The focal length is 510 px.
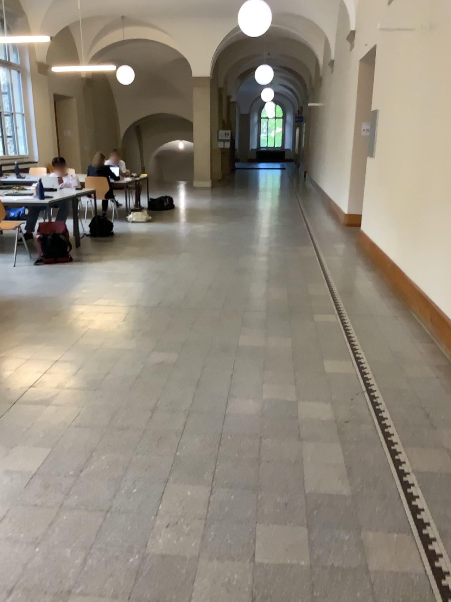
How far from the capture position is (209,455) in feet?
8.05

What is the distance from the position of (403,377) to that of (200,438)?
4.85 feet

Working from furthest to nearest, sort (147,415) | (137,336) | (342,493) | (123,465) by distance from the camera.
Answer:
(137,336) → (147,415) → (123,465) → (342,493)

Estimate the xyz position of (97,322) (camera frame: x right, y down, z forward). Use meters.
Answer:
(-1.07, 0.18, 4.25)

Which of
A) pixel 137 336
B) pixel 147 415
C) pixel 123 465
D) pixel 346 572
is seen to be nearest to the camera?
pixel 346 572

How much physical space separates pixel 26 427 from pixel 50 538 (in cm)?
87

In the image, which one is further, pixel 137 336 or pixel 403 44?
pixel 403 44

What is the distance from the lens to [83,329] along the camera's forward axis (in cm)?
408

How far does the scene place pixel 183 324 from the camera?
424 centimetres

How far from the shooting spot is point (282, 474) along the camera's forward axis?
2316mm

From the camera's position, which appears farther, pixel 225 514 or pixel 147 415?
pixel 147 415

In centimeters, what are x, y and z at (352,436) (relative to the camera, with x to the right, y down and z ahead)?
(65, 70, 262)

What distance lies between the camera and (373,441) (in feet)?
8.47

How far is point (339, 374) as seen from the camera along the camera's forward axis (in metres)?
3.33

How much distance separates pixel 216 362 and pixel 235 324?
2.56ft

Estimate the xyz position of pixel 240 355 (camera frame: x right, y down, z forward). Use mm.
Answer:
(106, 392, 3635)

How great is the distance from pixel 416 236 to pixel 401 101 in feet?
4.45

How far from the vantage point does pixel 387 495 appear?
2.18m

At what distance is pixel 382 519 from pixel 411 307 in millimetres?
2774

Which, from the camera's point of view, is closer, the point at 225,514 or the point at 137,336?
the point at 225,514

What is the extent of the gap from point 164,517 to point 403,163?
410 cm

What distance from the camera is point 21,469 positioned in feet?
7.64

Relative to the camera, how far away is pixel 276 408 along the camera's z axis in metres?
2.91
